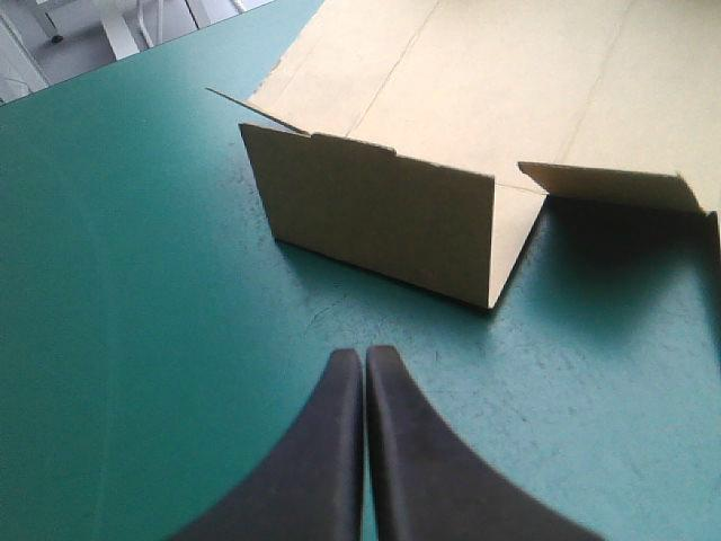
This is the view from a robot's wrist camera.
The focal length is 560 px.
1. Between the low wall seen at <373, 220> and the spot at <356, 415>, what's the distance? I need it in centimeters.
Approximately 26.5 centimetres.
2. Let me know the depth of the spot at <230, 55>. I need it in centimeters.
Roughly 62.0 centimetres.
3. Depth reading at the low wall seen at <373, 220>? I need it in centimeters.
Approximately 35.2 centimetres.
4. Would you say the spot at <462, 460> sits under 3.1 centimetres away from the camera? Yes or no?
No.
